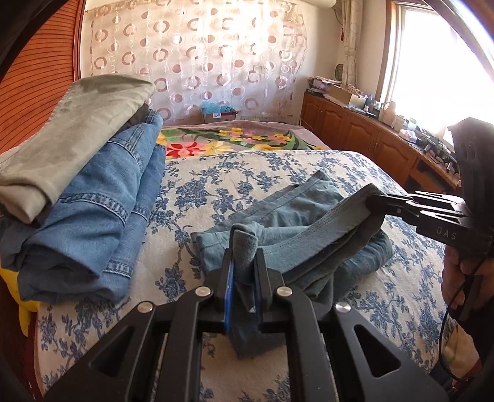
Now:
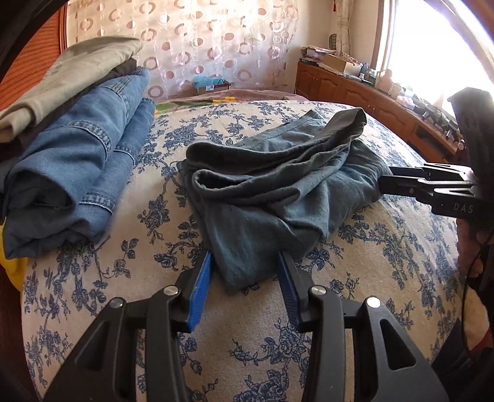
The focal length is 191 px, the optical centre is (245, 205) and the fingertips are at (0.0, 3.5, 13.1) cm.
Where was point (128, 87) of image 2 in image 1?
[141, 142]
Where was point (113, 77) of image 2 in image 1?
[125, 128]
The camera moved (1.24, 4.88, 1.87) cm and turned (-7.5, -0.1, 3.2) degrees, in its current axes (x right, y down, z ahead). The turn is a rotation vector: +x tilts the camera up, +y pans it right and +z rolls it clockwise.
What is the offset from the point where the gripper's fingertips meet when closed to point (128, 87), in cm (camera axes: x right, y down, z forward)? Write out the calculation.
In image 1: (141, 142)
Lens distortion: too large to triangulate
Depth by eye ≈ 16.1 cm
Right of the camera ≈ -13.8 cm
Down from the camera ≈ -14.1 cm
Offset = (right, down, depth) - fingertips = (-13.8, -14.1, 16.1) - (0.0, 3.5, 13.1) = (-13.8, -17.6, 3.0) cm
Would the fingertips close on that exact spot? no
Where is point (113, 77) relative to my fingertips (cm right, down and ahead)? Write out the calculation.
In image 1: (125, 128)
Lens distortion: too large to triangulate
Depth by eye ≈ 14.5 cm
Right of the camera ≈ -15.7 cm
Down from the camera ≈ -15.2 cm
Offset = (right, down, depth) - fingertips = (-15.7, -15.2, 14.5) - (0.0, 3.5, 13.1) = (-15.7, -18.7, 1.4) cm
Would the fingertips close on that exact spot? no
